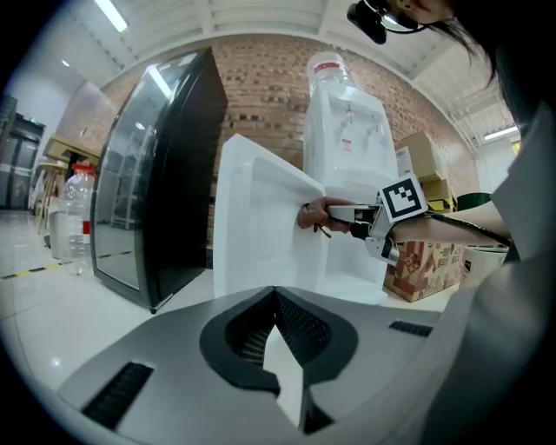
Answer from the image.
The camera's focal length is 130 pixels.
Depth of the door @ column 260, row 227 from the viewer (millimetres)? Roughly is fine. Just the number.

222

how far is point column 353, row 122 from point column 168, row 151 in real life
(in millimetres) Roughly is fine. Just the number.

641

